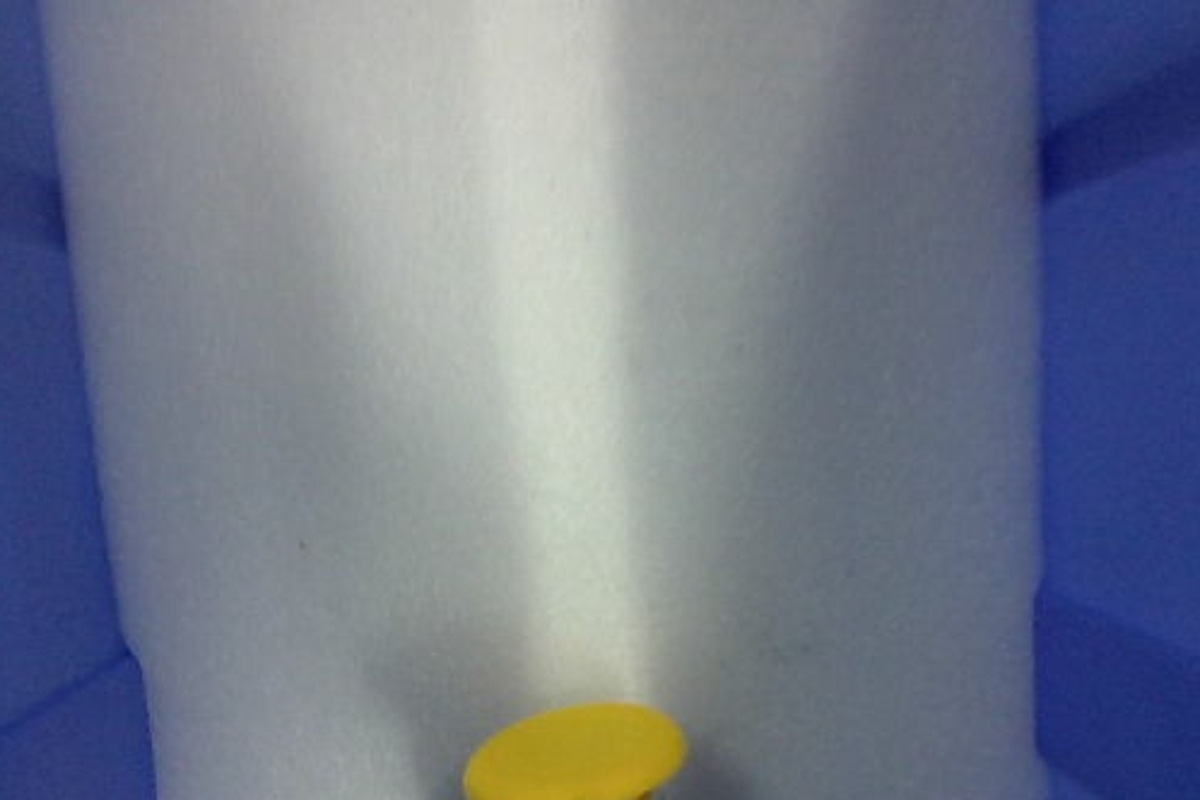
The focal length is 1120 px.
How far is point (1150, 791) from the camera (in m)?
0.186
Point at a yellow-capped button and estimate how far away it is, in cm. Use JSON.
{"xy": [569, 769], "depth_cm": 19.2}
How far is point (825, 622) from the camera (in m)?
0.216
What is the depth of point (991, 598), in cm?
21.8
